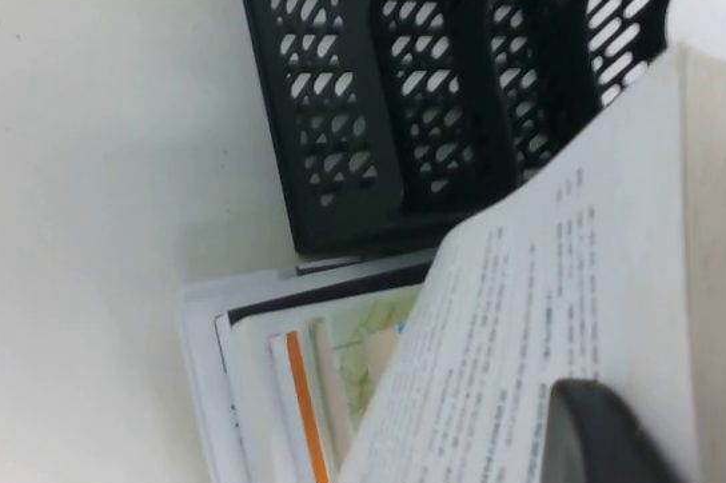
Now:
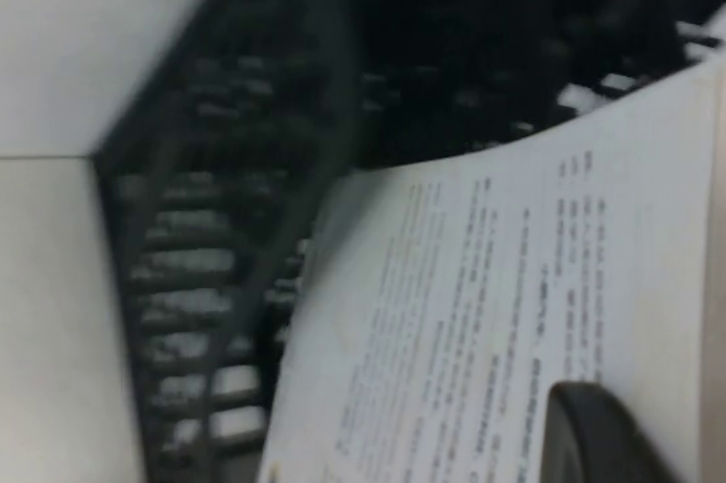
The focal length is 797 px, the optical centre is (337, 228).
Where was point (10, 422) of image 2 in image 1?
[155, 55]
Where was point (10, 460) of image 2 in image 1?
[159, 88]
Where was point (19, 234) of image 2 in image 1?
out of view
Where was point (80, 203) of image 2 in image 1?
out of view
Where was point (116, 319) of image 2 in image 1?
out of view
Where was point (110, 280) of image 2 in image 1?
out of view
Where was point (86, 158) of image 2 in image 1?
out of view
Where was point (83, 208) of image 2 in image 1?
out of view
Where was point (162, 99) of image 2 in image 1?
out of view
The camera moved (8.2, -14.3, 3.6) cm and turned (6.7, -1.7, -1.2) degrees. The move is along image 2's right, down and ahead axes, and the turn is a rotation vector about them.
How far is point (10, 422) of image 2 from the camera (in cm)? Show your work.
Same point in image 1: (155, 55)
Lens distortion: small
Without the rotation = (155, 55) rotated by (-6.7, 1.7, 1.2) degrees = (185, 148)
Disparity in y = 148 - 422 = -274 px
Pixels from centre = 148 - 228 = -80 px
Depth = (focal length · move down - pixels from centre · move ahead) / disparity = (797 · (-14.3) - (-80) · 3.6) / (-274) = (-11397.1 - (-288)) / (-274) = -11109.1 / (-274) = 40.5 cm
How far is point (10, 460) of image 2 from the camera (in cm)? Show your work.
Same point in image 1: (159, 88)
Lens distortion: small
Without the rotation = (159, 88) rotated by (-6.7, 1.7, 1.2) degrees = (188, 180)
Disparity in y = 180 - 460 = -280 px
Pixels from centre = 180 - 228 = -48 px
Depth = (focal length · move down - pixels from centre · move ahead) / disparity = (797 · (-14.3) - (-48) · 3.6) / (-280) = (-11397.1 - (-172.8)) / (-280) = -11224.3 / (-280) = 40.1 cm
